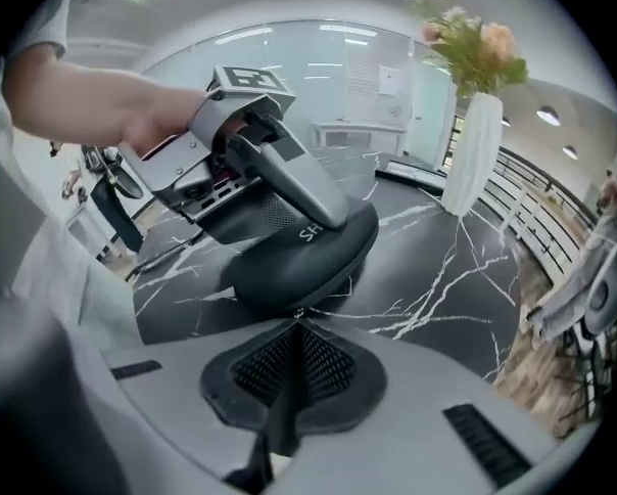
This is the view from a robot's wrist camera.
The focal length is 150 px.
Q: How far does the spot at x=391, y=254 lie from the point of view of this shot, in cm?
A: 16.9 centimetres
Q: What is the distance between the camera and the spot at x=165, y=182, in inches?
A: 3.6 inches
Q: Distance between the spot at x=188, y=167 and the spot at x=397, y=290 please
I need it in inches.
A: 8.6 inches
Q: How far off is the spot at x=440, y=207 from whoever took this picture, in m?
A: 0.241 metres
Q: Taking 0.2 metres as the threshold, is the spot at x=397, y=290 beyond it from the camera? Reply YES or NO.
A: NO
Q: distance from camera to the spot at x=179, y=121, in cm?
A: 8.8 centimetres
